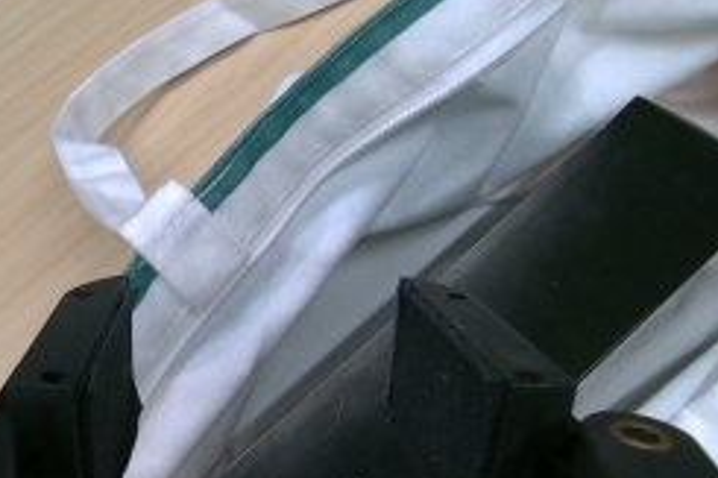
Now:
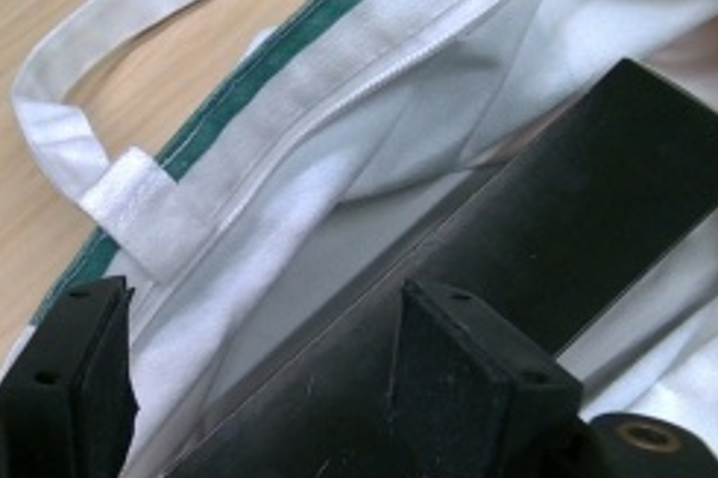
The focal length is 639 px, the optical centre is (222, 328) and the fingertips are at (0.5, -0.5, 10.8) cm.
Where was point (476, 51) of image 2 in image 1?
[494, 91]
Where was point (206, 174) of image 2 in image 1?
[239, 206]
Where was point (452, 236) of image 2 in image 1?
[475, 264]
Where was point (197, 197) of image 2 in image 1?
[231, 228]
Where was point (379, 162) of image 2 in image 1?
[403, 196]
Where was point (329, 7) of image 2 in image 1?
[355, 51]
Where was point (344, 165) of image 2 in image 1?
[369, 199]
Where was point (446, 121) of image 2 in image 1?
[467, 158]
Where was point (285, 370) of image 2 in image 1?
[315, 393]
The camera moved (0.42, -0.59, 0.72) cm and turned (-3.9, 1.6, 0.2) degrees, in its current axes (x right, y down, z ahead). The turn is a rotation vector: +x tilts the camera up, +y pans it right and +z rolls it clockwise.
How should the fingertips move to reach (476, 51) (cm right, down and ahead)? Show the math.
Same point in image 1: (494, 91)
Lens distortion: small
Without the rotation = (494, 91) rotated by (3.9, -1.6, -0.2) degrees = (480, 42)
Disparity in y = 42 - 51 = -9 px, too small to triangulate
Estimated depth ≈ 19.4 cm
Right of the camera = (x - centre x) · depth / focal length = (476 - 222) · 19.4 / 639 = 7.7 cm
Down from the camera = (y - centre y) · depth / focal length = (51 - 328) · 19.4 / 639 = -8.4 cm
From the fingertips = (right, down, depth) - fingertips = (7.7, -8.4, 19.4) - (0.5, -0.5, 10.8) = (7.2, -7.9, 8.6) cm
Between the fingers? no
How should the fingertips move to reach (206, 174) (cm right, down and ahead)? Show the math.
Same point in image 1: (239, 206)
Lens distortion: small
Without the rotation = (239, 206) rotated by (3.9, -1.6, -0.2) degrees = (221, 160)
Disparity in x = 221 - 206 = 15 px
Pixels from centre = 221 - 222 = -1 px
Depth = (focal length · move right - pixels from centre · move ahead) / disparity = (639 · 0.42 - (-1) · 0.72) / 15 = (268.38 - (-0.72)) / 15 = 269.1 / 15 = 17.9 cm
Right of the camera = (x - centre x) · depth / focal length = (206 - 222) · 17.9 / 639 = -0.4 cm
Down from the camera = (y - centre y) · depth / focal length = (174 - 328) · 17.9 / 639 = -4.3 cm
From the fingertips = (right, down, depth) - fingertips = (-0.4, -4.3, 17.9) - (0.5, -0.5, 10.8) = (-0.9, -3.8, 7.1) cm
Between the fingers? no
